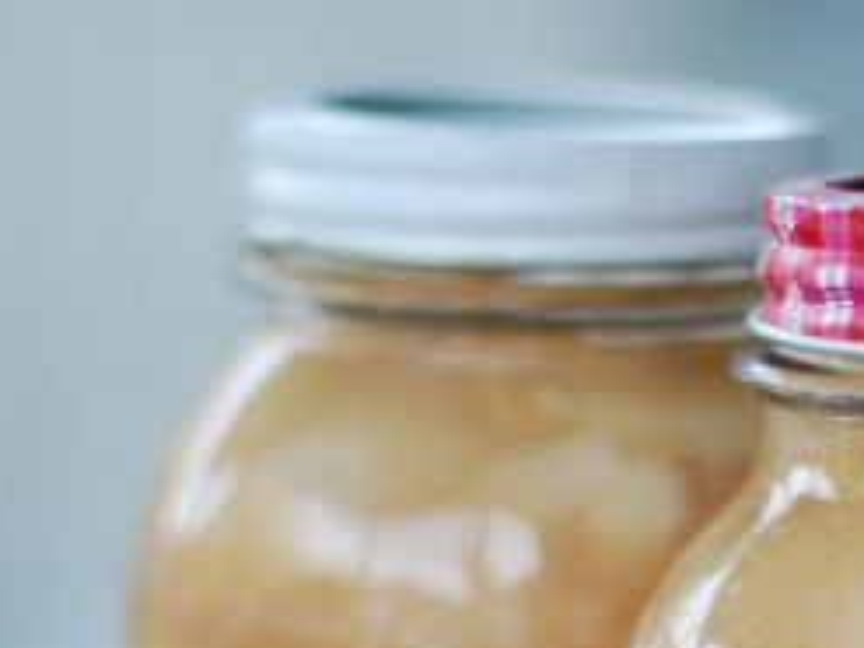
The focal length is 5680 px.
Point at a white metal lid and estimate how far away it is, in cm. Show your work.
Location: (522, 173)
Endpoints: (243, 180), (816, 166)
Span in pixels = √((816 - 243)² + (180 - 166)²) = 573 px
Actual span ≈ 7.1 cm
Depth = focal length × actual span / span in pixels = 5680 × 7.1 / 573 = 70.4 cm
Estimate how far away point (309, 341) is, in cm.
71.7
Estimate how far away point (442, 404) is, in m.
0.704
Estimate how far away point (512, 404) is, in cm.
70.3
